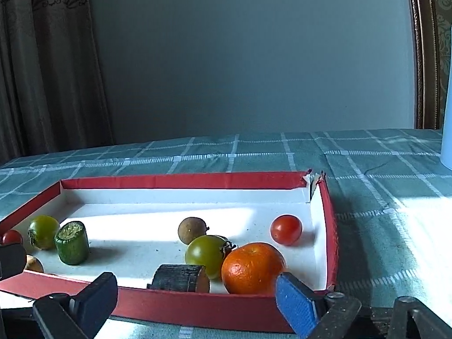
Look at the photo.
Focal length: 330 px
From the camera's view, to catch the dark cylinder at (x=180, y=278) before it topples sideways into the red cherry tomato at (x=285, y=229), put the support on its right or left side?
Right
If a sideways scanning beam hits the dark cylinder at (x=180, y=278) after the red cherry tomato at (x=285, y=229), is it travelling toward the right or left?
Left
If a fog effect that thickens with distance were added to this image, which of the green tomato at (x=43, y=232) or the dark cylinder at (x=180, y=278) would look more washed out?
The green tomato
